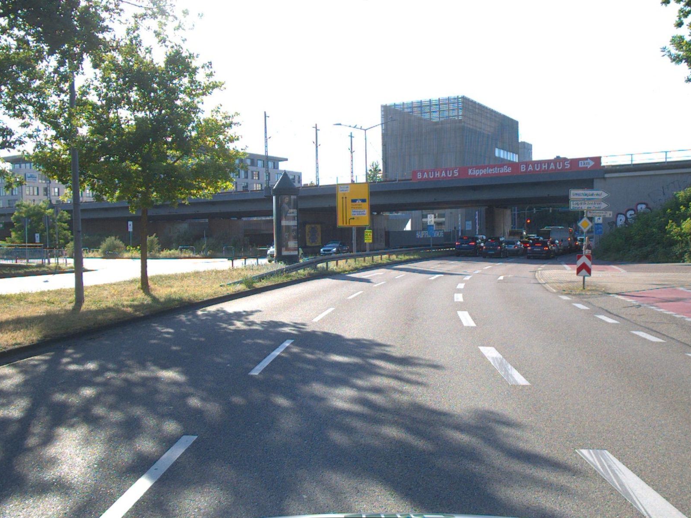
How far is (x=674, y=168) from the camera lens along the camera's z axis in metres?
53.4

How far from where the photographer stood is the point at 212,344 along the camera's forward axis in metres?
11.2

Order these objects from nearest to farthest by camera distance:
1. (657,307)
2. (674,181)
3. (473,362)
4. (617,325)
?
1. (473,362)
2. (617,325)
3. (657,307)
4. (674,181)

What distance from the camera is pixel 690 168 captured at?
2077 inches

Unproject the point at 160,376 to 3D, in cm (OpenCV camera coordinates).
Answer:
(-224, 136, 854)

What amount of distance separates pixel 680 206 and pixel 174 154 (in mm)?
38907

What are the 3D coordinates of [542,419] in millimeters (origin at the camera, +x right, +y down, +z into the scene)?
(1872, 1454, 6581)

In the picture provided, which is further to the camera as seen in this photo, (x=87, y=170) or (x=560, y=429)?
(x=87, y=170)

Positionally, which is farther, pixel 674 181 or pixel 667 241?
pixel 674 181

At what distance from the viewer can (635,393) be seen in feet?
25.6

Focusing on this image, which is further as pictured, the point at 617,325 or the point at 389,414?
the point at 617,325

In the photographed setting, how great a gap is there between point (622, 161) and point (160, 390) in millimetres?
54692

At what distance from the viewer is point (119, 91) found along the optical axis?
20468mm

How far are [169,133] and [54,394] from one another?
47.4 ft

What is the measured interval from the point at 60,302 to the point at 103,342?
7413mm

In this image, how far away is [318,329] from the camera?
44.1 ft

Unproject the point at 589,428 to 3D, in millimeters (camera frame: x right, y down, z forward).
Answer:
(2183, 1447, 6201)

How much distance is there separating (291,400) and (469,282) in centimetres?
2371

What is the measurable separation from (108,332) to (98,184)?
435 inches

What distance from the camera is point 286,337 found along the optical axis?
1226 cm

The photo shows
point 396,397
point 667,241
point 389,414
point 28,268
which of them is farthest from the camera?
point 667,241

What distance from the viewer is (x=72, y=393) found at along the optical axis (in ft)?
24.1

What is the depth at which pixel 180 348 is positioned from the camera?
10751 mm
